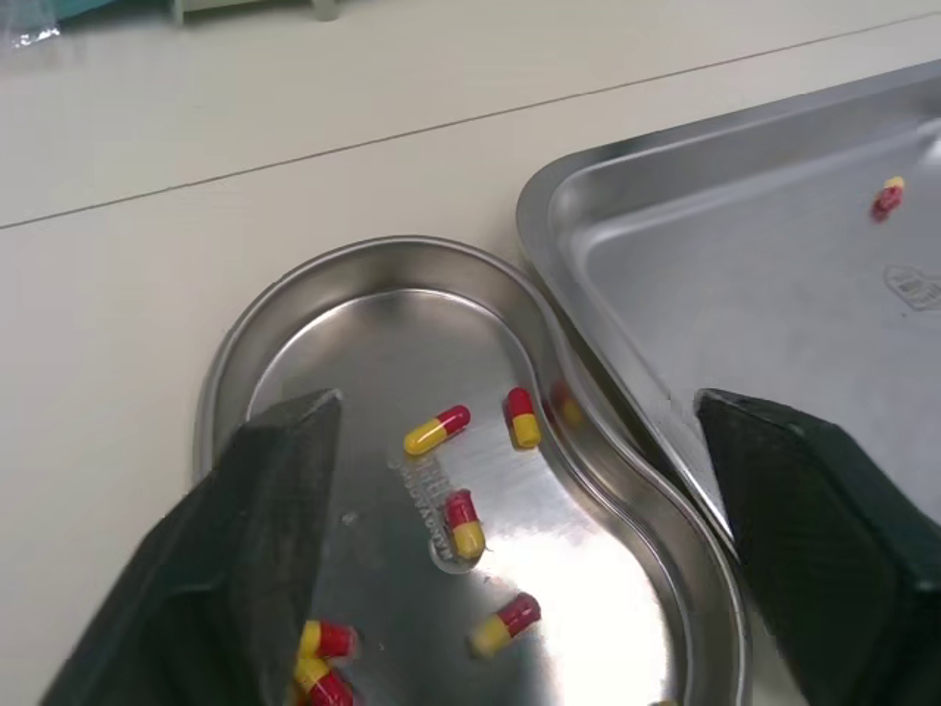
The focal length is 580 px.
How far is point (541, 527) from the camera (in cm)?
17.0
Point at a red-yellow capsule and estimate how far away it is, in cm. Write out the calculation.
Pixel: (452, 419)
Opposite edges: (405, 450), (466, 410)
Span in the image = sqrt((466 - 405)^2 + (450 - 410)^2) = 73 px
Physical span: about 2.4 cm
Depth = focal length * physical span / span in the image = 580 * 2.4 / 73 = 19.1 cm
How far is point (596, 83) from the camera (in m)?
0.312
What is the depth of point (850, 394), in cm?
20.4
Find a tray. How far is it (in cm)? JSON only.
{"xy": [419, 327], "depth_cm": 20.7}
